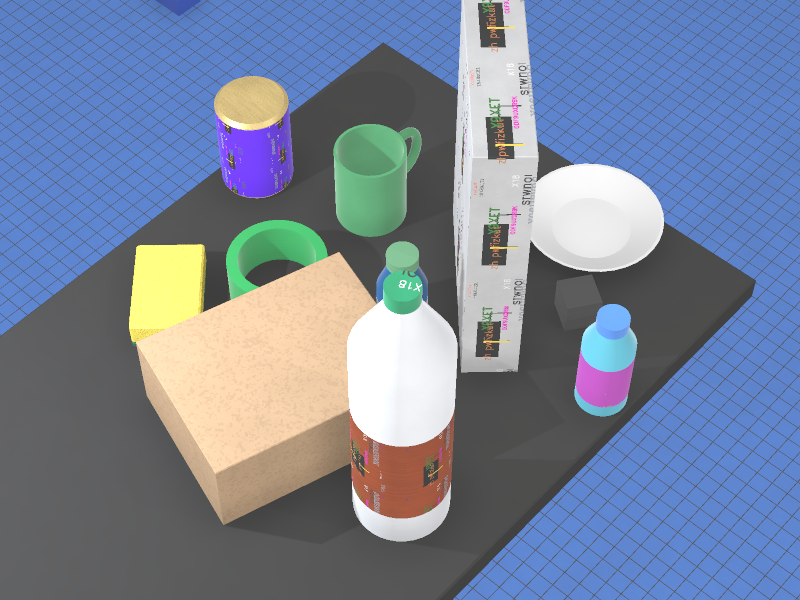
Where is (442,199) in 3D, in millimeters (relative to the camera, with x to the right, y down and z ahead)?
(44, -103, 1756)

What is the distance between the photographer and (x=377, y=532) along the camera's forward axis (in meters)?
1.51

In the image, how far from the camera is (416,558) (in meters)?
1.50

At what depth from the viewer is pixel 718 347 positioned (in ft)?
9.18

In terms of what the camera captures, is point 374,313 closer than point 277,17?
Yes

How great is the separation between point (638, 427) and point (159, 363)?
133.0 centimetres

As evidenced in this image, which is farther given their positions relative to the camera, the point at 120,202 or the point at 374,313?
the point at 120,202

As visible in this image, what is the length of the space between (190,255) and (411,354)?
0.42 metres

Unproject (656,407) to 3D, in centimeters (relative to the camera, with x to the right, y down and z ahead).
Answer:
(41.0, 17.2, 272.6)

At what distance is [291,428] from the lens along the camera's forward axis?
147.9 cm

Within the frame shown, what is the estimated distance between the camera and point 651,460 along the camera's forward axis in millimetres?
2666

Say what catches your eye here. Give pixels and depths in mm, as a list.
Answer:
- can (254, 136): 1678 mm
- sponge (166, 287): 1646 mm

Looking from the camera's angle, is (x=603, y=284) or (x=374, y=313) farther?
(x=603, y=284)

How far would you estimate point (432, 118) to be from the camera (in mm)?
1826

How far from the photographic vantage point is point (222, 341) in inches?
60.48

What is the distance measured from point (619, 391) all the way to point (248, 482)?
1.150 feet

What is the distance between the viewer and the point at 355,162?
1.73 meters

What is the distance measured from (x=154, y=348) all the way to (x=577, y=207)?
47.5 cm
